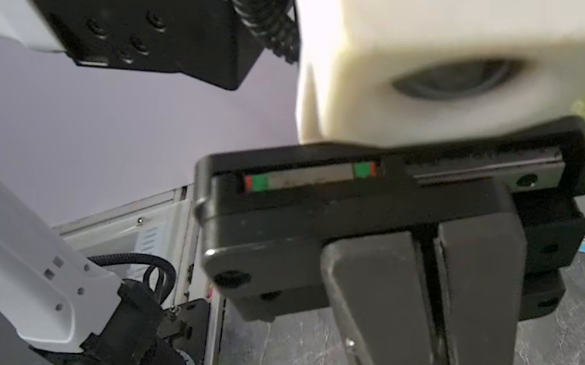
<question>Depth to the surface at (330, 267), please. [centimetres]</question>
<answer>11.3cm</answer>
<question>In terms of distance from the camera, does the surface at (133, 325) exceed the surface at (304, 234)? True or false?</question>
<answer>True</answer>
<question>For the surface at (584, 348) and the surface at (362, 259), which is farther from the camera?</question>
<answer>The surface at (584, 348)</answer>
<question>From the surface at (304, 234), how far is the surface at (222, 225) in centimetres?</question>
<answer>1.8cm</answer>
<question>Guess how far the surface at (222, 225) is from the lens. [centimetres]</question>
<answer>12.2cm</answer>
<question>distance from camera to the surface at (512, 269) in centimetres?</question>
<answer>10.6cm</answer>
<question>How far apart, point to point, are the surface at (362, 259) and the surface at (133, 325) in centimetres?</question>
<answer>44.5cm</answer>
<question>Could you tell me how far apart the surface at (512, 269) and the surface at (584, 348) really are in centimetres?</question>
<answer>39.2cm</answer>
